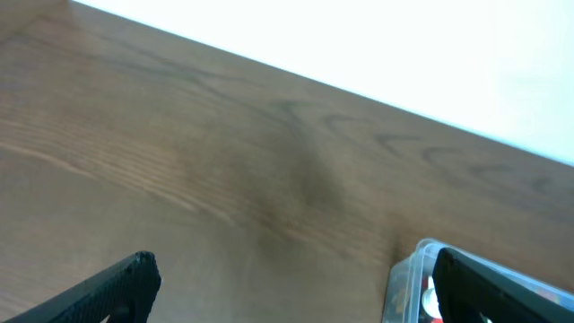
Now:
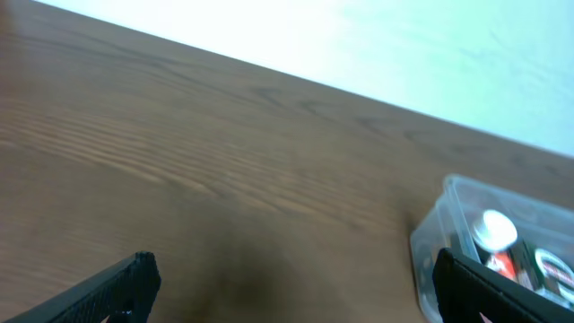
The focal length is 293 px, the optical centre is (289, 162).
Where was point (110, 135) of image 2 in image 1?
[157, 164]
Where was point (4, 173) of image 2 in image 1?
[89, 202]
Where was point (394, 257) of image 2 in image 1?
[372, 286]
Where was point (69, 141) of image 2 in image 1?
[128, 170]
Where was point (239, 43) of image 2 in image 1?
[269, 50]
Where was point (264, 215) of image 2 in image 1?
[271, 243]
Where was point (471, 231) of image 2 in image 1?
[422, 299]
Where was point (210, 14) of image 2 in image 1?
[242, 24]
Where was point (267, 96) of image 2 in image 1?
[291, 111]
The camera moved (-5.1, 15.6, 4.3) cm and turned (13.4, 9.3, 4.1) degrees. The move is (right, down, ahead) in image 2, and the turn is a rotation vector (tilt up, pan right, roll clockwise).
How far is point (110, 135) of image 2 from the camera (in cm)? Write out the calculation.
Same point in image 1: (157, 164)
Lens distortion: small
Without the rotation = (157, 164) rotated by (-13.4, -9.3, -4.1) degrees = (92, 250)
Parallax in y = 250 - 135 = 115 px
Pixels from centre = 250 - 162 = 88 px
Depth = (focal length * move down - pixels from centre * move ahead) / parallax = (293 * 15.6 - 88 * 4.3) / 115 = (4570.8 - 378.4) / 115 = 4192.4 / 115 = 36.5 cm
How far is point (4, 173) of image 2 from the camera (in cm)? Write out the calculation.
Same point in image 1: (89, 202)
Lens distortion: small
Without the rotation = (89, 202) rotated by (-13.4, -9.3, -4.1) degrees = (-3, 307)
Parallax in y = 307 - 173 = 134 px
Pixels from centre = 307 - 162 = 145 px
Depth = (focal length * move down - pixels from centre * move ahead) / parallax = (293 * 15.6 - 145 * 4.3) / 134 = (4570.8 - 623.5) / 134 = 3947.3 / 134 = 29.5 cm
